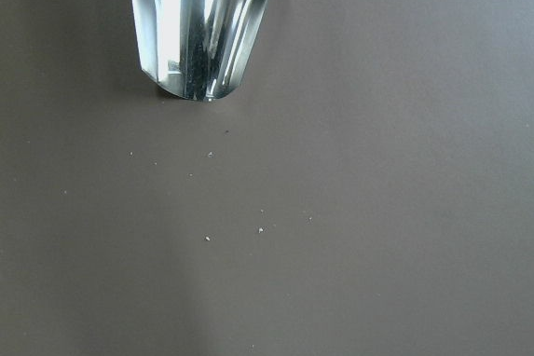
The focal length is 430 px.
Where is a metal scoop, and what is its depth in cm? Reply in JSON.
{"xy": [199, 0], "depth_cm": 29.1}
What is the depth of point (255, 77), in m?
0.32
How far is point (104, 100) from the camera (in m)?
0.31
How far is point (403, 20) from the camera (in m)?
0.33
